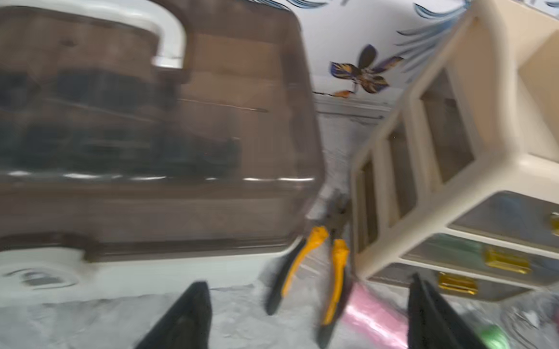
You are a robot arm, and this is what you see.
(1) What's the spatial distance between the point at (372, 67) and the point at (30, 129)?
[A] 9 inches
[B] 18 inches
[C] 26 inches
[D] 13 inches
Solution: [B] 18 inches
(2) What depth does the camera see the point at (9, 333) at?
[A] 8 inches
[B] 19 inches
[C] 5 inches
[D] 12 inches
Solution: [D] 12 inches
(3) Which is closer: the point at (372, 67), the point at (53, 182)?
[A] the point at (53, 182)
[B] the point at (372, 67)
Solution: [A] the point at (53, 182)
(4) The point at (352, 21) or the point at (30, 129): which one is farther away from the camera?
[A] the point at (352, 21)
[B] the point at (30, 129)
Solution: [A] the point at (352, 21)
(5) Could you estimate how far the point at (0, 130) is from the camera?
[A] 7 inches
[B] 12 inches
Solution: [A] 7 inches
